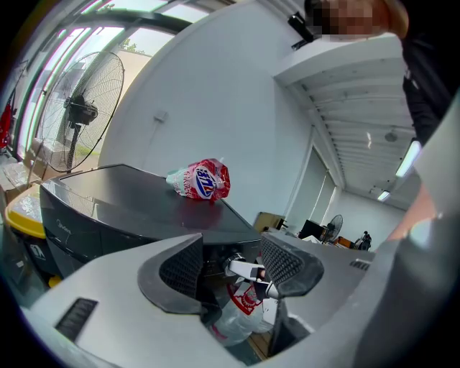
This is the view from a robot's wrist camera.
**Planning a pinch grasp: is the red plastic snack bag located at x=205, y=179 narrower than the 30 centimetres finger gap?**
yes

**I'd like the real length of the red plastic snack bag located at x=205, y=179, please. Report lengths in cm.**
approximately 24.0 centimetres

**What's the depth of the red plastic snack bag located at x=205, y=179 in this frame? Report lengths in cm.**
approximately 44.5 centimetres

